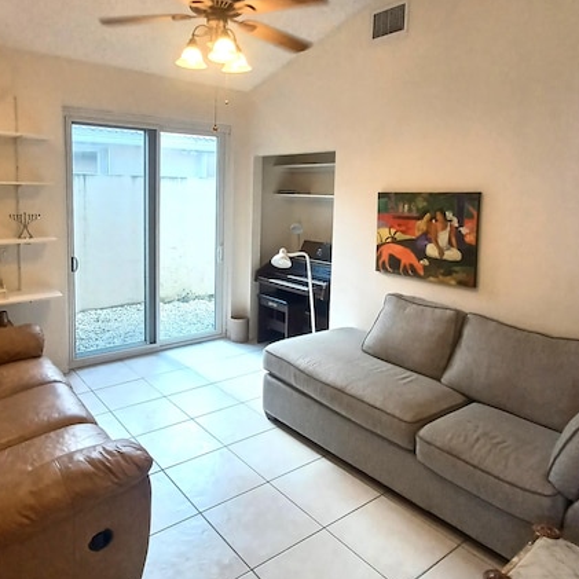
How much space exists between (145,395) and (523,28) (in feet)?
11.9

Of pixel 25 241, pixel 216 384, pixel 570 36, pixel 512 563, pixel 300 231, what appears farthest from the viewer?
pixel 300 231

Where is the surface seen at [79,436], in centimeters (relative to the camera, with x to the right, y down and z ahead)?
(-99, 67, 217)

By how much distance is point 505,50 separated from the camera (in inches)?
109

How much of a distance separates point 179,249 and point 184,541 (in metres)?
2.88

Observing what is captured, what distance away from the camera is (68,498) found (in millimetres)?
1667

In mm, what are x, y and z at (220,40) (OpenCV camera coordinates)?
(-329, -1189, 2062)

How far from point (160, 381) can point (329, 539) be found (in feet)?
6.87

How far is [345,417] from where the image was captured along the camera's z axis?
292 cm

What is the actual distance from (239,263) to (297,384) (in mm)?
2156

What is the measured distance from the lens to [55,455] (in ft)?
6.60

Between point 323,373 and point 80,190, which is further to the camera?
point 80,190

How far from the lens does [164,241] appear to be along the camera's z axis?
14.7 feet

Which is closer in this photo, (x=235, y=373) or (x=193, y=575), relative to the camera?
(x=193, y=575)

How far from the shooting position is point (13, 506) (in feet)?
5.23

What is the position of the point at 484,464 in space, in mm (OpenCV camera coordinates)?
(866, 768, 2299)

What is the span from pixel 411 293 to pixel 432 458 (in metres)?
1.36

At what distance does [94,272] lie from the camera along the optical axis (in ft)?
13.6

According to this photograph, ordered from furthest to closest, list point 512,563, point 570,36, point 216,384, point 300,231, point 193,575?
point 300,231 → point 216,384 → point 570,36 → point 193,575 → point 512,563

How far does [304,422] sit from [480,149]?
82.8 inches

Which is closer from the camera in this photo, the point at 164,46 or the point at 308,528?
the point at 308,528

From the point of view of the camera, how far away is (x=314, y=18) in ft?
11.3

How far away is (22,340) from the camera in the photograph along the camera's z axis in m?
3.09
